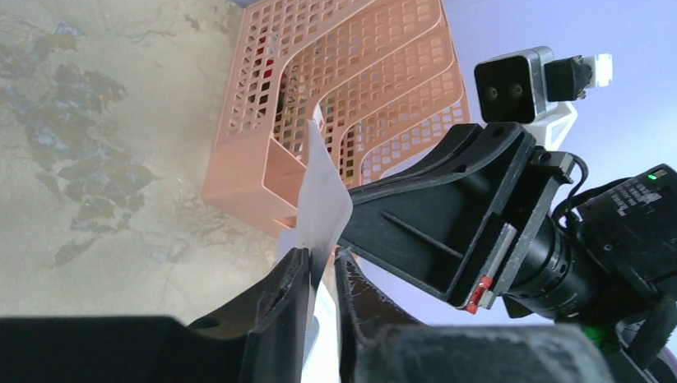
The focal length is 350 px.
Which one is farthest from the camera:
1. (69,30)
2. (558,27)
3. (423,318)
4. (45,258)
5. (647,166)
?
(423,318)

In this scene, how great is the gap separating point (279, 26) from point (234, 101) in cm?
12.6

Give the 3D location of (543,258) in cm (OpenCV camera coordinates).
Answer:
(11.8, 3.9, 20.2)

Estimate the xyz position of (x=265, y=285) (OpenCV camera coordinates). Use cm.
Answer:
(-2.1, 2.6, 9.9)

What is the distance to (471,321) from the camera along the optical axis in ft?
2.241

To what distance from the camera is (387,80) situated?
0.566m

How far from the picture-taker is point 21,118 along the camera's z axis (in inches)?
10.28

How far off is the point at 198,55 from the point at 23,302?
316 millimetres

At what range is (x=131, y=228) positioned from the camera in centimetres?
32.1

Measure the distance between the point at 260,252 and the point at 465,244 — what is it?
0.349 meters

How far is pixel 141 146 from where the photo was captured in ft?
1.130

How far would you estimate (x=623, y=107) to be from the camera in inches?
22.72

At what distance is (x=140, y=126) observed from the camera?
0.348 metres

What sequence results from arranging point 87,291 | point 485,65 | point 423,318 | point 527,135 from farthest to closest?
point 423,318, point 87,291, point 485,65, point 527,135

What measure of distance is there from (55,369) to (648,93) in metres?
0.768

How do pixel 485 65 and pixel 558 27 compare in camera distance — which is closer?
pixel 485 65

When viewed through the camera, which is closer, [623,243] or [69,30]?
[623,243]

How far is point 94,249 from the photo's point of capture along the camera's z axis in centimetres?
29.0

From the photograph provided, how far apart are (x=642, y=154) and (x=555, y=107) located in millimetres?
509

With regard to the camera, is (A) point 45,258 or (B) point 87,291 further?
(B) point 87,291

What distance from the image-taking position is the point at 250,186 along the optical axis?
0.373 m

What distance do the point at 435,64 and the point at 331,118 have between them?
183mm

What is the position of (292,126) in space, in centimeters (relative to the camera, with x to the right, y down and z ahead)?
(-6.6, -9.3, 50.4)
